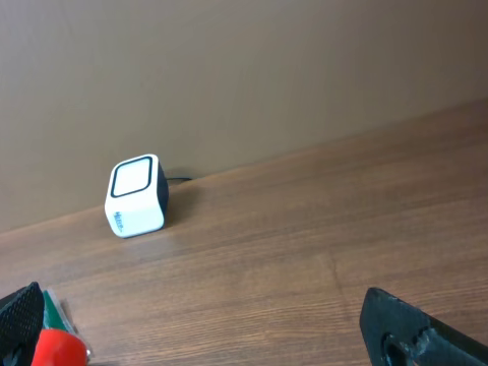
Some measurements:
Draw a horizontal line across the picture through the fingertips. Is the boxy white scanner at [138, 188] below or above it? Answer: above
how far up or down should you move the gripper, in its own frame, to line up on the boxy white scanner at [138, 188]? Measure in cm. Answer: down by 15.4 centimeters
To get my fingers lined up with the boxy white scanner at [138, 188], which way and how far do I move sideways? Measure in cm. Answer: left by 10.2 centimeters
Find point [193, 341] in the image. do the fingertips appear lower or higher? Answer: higher
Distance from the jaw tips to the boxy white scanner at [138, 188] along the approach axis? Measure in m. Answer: around 0.395 meters
